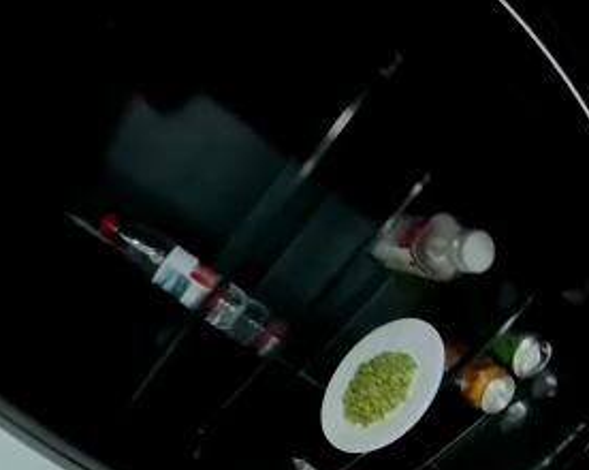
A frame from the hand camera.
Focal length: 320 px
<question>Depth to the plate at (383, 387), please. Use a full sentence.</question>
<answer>Along the camera's viewing axis, the plate at (383, 387) is 0.31 meters out.</answer>
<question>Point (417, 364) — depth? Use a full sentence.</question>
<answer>Point (417, 364) appears at a camera distance of 0.30 meters.</answer>
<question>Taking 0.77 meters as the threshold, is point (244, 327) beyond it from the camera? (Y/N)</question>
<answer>N</answer>
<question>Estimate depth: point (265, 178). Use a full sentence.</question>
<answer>Point (265, 178) has a depth from the camera of 0.45 meters.</answer>
